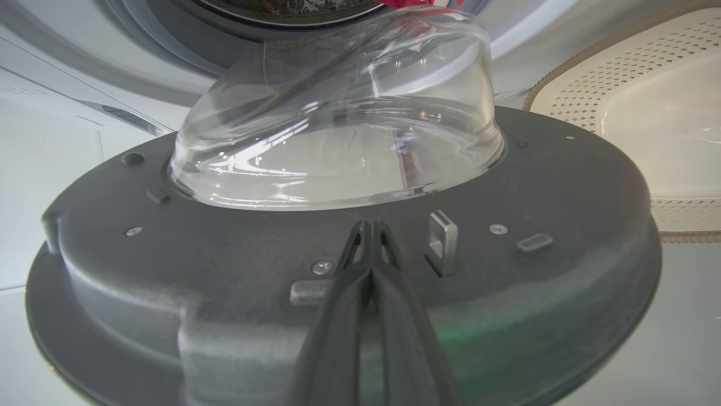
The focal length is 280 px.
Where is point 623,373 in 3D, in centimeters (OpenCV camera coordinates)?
(42.4, 24.2, 41.1)

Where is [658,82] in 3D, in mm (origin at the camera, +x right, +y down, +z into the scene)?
(350, -162, 297)

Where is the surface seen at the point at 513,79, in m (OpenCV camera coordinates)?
(0.223, -0.205, 0.390)

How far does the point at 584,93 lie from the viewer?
34.8 cm

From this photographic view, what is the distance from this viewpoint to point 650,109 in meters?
0.350

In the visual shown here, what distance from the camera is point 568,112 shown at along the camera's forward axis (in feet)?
1.253

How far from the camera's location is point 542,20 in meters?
0.265

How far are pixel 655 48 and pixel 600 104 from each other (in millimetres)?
110

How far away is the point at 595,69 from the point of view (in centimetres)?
30.9

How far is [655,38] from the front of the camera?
0.249 m

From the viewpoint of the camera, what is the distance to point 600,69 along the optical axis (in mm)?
306

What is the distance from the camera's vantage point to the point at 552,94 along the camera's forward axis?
0.369 meters

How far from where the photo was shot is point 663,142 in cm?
35.2
